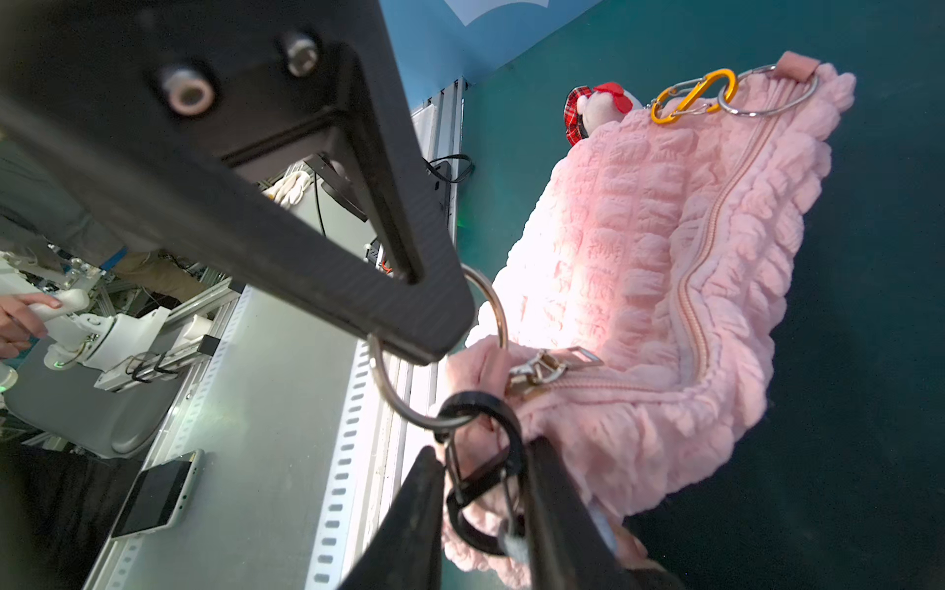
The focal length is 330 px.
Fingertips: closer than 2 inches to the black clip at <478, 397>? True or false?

true

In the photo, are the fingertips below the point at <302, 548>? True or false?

false

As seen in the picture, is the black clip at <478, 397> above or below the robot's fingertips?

above

